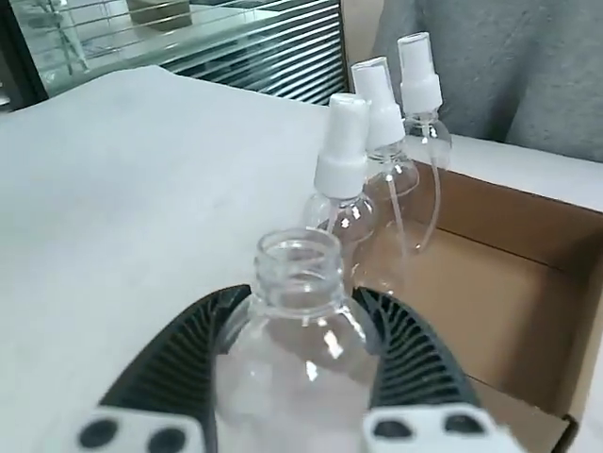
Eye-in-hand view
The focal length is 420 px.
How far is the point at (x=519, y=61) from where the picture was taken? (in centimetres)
About 43.5cm from the camera.

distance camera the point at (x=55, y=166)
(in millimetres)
I'd estimate 415mm.

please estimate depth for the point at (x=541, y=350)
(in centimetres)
Maybe 23.8cm.

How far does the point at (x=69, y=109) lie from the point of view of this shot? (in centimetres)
That's 52.7cm.

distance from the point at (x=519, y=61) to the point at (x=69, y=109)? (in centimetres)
~52.0cm

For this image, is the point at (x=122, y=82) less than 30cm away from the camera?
no

